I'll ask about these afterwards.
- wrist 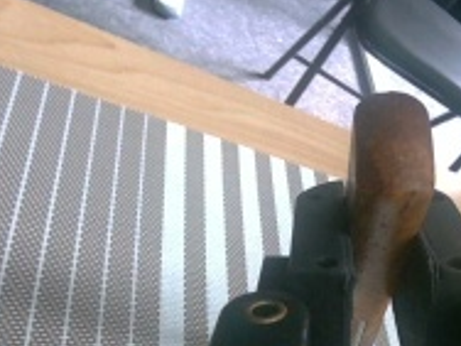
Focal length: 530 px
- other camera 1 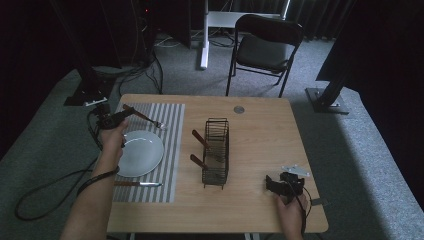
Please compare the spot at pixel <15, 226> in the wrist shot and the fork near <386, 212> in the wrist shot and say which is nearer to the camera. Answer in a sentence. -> The fork near <386, 212> in the wrist shot is nearer the lens.
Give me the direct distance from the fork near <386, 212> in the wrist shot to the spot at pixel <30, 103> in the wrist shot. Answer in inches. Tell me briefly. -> Somewhere around 9.2 inches.
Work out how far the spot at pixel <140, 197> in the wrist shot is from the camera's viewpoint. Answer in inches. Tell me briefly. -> Around 10.7 inches.
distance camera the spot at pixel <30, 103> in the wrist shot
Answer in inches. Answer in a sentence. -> It's 10.9 inches away.
